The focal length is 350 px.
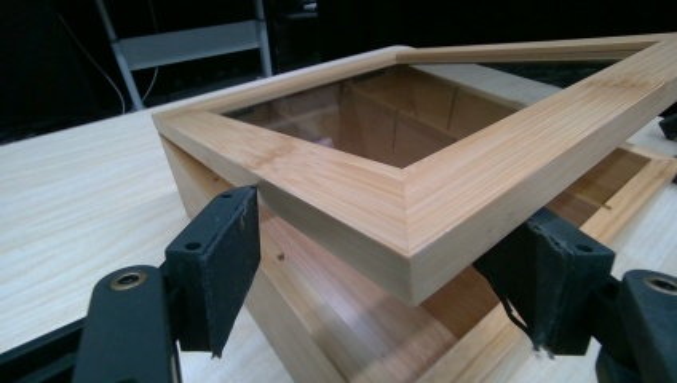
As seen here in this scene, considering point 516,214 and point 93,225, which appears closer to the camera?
point 516,214

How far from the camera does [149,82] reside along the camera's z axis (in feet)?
6.311

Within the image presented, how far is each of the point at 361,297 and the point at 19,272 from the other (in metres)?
0.233

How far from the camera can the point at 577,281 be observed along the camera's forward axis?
0.065m

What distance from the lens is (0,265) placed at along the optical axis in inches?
9.41

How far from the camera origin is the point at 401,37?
1.572 metres

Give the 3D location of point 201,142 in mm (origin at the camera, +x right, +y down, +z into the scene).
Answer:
(-61, -22, 155)

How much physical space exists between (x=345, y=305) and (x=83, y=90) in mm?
1897

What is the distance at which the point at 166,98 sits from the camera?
2069mm

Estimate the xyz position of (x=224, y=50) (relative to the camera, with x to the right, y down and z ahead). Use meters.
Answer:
(-0.640, -0.793, 1.932)

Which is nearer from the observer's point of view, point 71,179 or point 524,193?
point 524,193

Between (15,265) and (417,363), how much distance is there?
0.901ft

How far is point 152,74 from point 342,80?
1.992m

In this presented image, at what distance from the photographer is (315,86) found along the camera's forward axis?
0.966 ft

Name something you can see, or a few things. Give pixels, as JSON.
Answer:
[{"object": "glass-paned lid", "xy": [414, 192]}]

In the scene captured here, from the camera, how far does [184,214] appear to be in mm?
281

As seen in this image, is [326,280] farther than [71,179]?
No

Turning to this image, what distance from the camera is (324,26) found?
1.706 m
